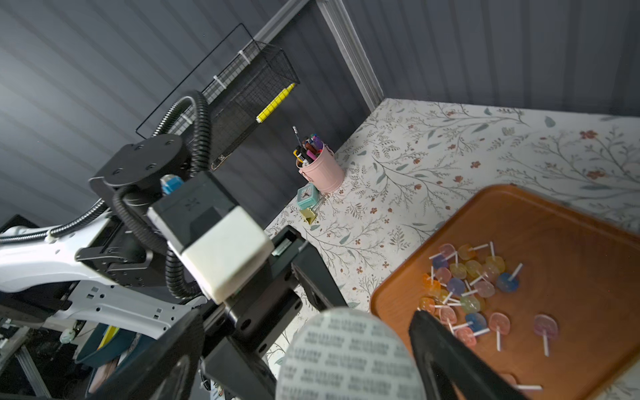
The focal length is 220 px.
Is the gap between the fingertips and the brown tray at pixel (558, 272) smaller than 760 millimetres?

Yes

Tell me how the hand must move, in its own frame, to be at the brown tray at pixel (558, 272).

Right: 309 millimetres, then down: 117 millimetres, then forward: 151 millimetres

